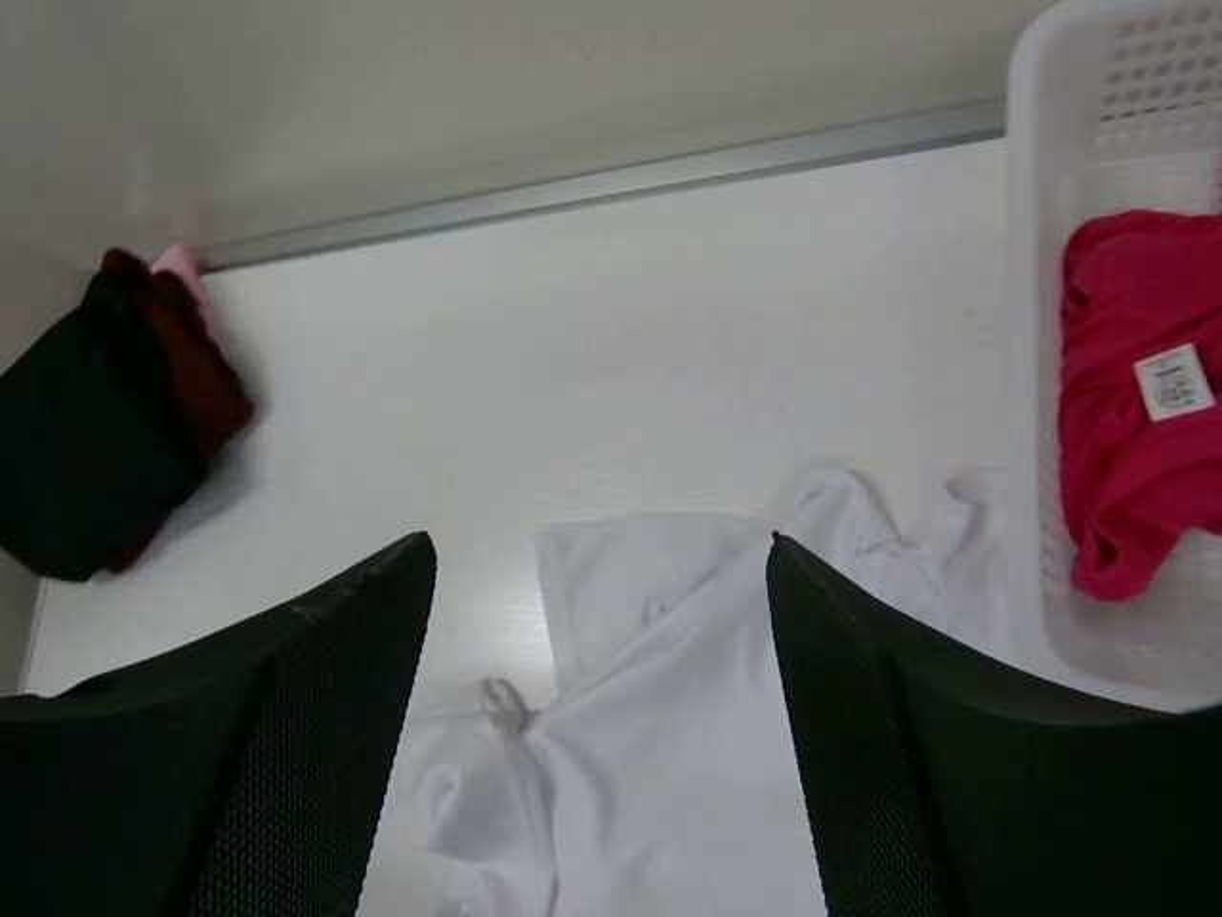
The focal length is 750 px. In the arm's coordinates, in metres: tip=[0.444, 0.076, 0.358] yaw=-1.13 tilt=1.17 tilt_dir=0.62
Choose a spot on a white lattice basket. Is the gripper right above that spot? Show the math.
White lattice basket: at (1114, 77)
Going straight down, the gripper lands at: (838, 623)
Error right in the image ≈ 0.173 m
Error up in the image ≈ 0.280 m
Image right, in the arm's axes = (cos(yaw), sin(yaw)) = (cos(-1.13), sin(-1.13)) = (0.427, -0.904)
Image up, in the arm's axes = (-sin(yaw), cos(yaw)) = (0.904, 0.427)
Move = error right × image right + error up × image up = 0.173 × (0.427, -0.904) + 0.280 × (0.904, 0.427) = (0.327, -0.037) m
Goal = tip + move = (0.444, 0.076) + (0.327, -0.037) = (0.771, 0.039) m
Length of the move = √(0.327² + (-0.037)²) = 0.329 m
Lined up (within 0.02 m)? 0.329 ≥ 0.02, so no
